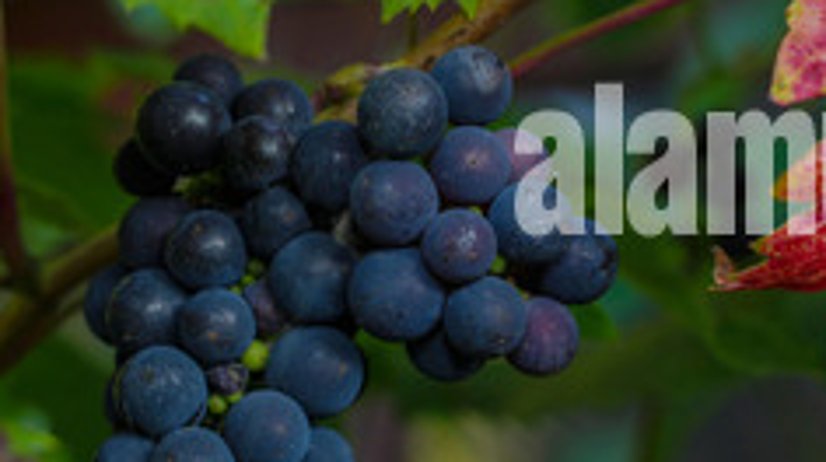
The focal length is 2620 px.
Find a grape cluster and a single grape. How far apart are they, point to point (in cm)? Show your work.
Grape cluster: pixel (309, 288), depth ≈ 40.9 cm
Single grape: pixel (316, 369), depth ≈ 41.0 cm
Gap in the image plane ≈ 1.3 cm
Depth gap = 41.0 - 40.9 = 0.1 cm
Straight-line distance = sqrt(gap in the image plane^2 + depth gap^2) = sqrt(1.3^2 + 0.1^2) = 1.3 cm
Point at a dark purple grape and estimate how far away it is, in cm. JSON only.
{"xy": [183, 127], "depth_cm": 42.4}
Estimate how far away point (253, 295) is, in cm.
41.6
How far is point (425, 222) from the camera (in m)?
0.407
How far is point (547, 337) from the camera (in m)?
0.415
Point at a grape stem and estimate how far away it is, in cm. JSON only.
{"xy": [652, 1], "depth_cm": 46.1}
